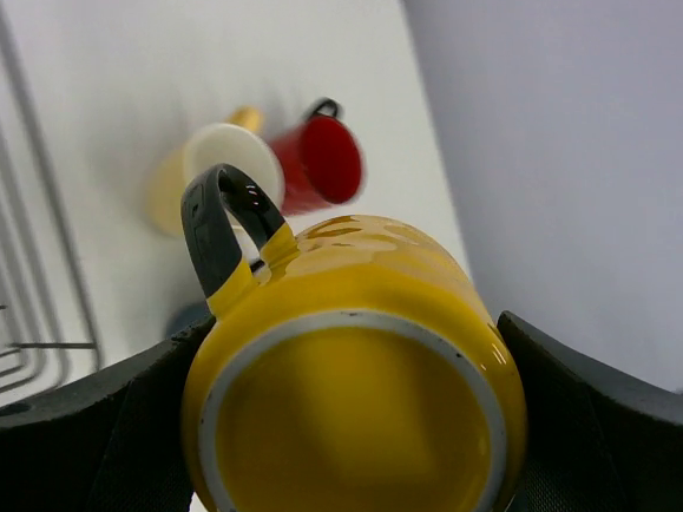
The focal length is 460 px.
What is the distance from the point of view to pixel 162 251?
40.4 cm

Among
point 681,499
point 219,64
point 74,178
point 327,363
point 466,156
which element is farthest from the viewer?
point 466,156

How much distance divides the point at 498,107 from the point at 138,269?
0.609 m

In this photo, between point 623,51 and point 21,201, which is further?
point 623,51

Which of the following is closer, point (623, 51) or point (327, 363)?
point (327, 363)

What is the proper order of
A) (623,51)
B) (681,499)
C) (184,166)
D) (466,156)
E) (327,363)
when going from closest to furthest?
1. (681,499)
2. (327,363)
3. (184,166)
4. (623,51)
5. (466,156)

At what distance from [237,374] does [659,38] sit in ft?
2.381

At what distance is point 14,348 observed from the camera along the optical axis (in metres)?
0.320

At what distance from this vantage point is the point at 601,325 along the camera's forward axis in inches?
28.25

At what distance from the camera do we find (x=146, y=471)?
0.098 metres

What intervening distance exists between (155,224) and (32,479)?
358mm

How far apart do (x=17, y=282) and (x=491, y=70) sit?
0.699 m

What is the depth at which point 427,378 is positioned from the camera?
0.094m

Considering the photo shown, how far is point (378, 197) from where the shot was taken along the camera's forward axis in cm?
62.8

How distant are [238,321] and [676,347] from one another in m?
0.770

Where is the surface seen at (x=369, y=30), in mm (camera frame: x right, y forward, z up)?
(42, 676, 329)

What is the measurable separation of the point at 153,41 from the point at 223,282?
0.406m

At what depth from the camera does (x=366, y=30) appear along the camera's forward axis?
0.671 m

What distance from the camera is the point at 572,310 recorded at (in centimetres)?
74.2

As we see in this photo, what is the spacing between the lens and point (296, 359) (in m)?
0.095

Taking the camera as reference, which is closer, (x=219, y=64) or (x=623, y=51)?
(x=219, y=64)

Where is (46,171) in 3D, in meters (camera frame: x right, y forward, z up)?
(-0.219, 0.351, 0.063)

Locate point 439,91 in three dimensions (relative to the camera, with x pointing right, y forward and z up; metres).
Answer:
(0.171, 0.805, 0.287)
